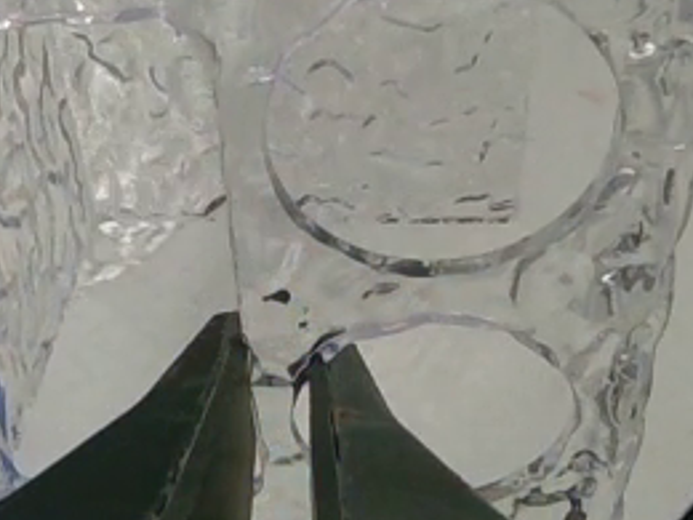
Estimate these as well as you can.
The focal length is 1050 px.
depth reading for point (179,481) (cm):
9.0
point (46,481) compared to point (350,385), nearer:
point (46,481)
point (201,150) range from camera (cm):
20.6
spatial distance point (251,81) to point (179,481) (cm):
4.2
distance from camera to point (118,313) (cm):
34.1
measured distance point (118,313) to point (46,481) (cm):
25.6
camera-to-point (251,81) distance (cm):
10.9
